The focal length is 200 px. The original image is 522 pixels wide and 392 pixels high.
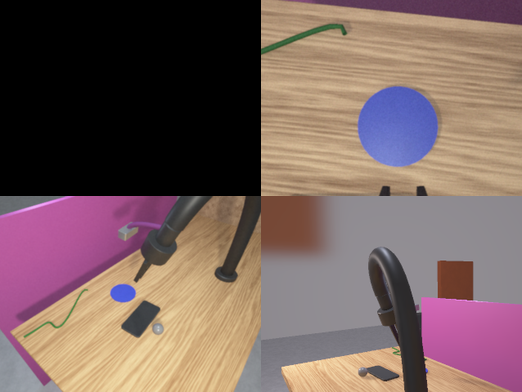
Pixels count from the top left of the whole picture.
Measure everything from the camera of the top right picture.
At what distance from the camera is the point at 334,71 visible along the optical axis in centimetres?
25.7

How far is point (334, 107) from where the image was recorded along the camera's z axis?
0.247 metres

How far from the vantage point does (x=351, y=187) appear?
226 mm

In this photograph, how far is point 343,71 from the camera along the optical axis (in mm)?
256

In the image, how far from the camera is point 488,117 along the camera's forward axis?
23.6cm

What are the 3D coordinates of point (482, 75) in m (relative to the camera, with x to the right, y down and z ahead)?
(0.116, -0.028, 0.248)

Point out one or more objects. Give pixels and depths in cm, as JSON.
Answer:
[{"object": "coaster", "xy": [397, 126], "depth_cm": 23.5}]

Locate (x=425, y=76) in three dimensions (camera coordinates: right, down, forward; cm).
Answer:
(4.4, -2.6, 25.0)

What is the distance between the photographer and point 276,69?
26.0 centimetres

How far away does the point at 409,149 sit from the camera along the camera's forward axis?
0.228m

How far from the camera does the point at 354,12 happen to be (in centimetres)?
27.2
